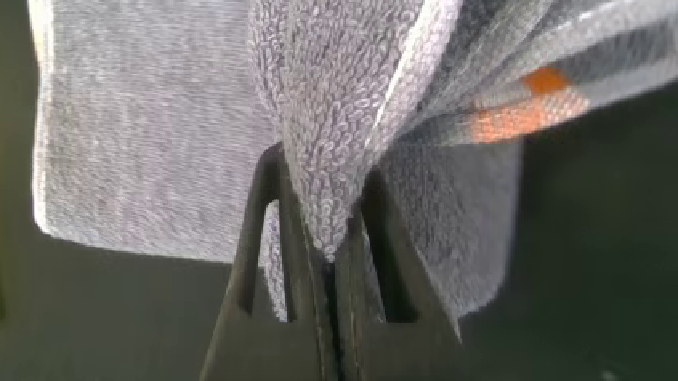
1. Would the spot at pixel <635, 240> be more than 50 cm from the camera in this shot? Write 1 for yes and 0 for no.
0
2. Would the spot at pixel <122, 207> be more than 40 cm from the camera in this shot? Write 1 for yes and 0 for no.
0
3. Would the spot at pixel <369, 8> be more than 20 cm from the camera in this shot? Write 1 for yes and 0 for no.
0
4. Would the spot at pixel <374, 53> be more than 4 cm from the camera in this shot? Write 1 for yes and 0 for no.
1
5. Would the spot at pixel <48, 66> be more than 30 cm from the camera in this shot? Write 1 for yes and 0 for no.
0
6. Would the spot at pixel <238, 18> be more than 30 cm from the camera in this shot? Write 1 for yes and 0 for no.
0
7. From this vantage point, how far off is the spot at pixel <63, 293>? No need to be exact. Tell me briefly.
It's 25 cm away.
